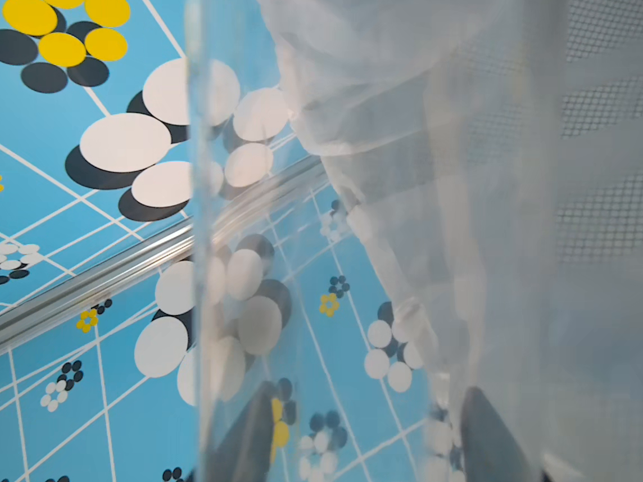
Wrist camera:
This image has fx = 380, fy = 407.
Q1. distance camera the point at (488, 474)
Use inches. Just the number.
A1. 3.1

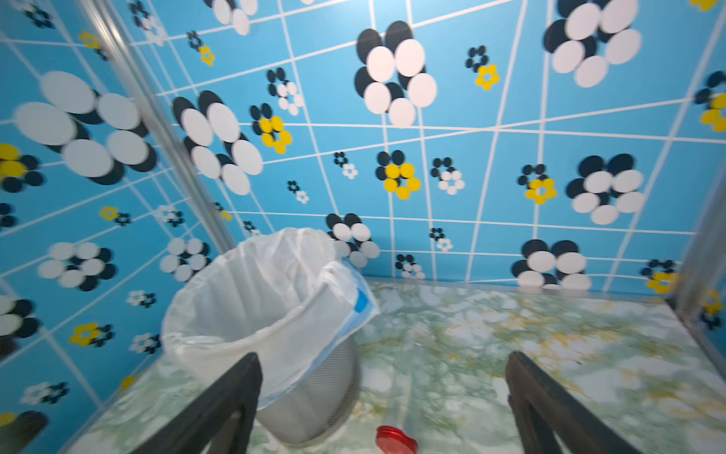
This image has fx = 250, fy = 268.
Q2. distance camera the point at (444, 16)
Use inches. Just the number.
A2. 16.5

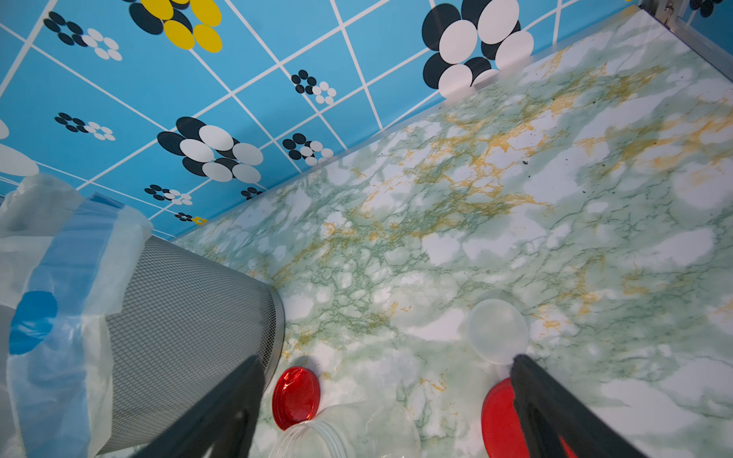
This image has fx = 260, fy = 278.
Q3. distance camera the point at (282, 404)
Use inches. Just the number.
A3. 12.6

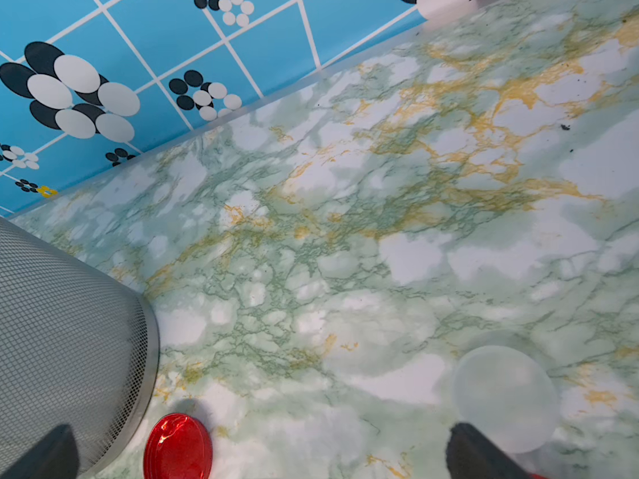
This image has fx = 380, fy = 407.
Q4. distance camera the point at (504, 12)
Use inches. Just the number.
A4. 15.0

